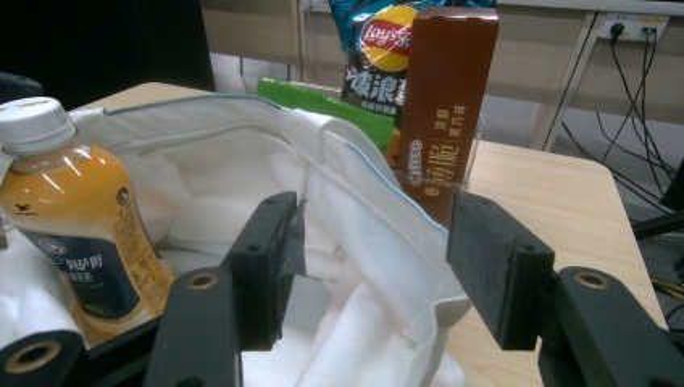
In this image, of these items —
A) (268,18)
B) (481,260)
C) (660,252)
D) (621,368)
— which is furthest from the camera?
(268,18)

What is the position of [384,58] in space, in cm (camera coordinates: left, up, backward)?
(-3.8, 12.1, -31.2)

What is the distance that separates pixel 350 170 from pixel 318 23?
1591 millimetres

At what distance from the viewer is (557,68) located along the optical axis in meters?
1.36

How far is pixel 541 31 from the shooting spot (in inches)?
51.58

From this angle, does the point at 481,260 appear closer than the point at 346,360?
Yes

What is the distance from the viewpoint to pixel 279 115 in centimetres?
20.8

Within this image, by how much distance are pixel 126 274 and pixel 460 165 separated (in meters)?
0.24

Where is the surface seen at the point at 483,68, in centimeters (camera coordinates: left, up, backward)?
(-9.2, 8.2, -22.7)

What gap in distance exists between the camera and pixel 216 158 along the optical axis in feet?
0.94

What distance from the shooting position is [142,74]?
1.44m

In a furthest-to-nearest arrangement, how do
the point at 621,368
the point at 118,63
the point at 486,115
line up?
the point at 486,115 > the point at 118,63 > the point at 621,368

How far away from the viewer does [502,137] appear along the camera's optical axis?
6.254 ft

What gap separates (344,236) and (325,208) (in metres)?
0.02

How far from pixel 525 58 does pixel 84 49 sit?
1646 millimetres

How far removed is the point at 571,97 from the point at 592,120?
772 mm

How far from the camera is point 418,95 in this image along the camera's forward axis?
9.80 inches

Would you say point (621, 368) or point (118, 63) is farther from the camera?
point (118, 63)

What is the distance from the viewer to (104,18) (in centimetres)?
127.3

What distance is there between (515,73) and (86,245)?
158.3cm

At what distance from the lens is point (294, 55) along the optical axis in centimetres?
171.8

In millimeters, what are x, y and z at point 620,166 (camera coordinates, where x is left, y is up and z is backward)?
(-1330, 131, -1662)

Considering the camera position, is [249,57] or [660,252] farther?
[249,57]
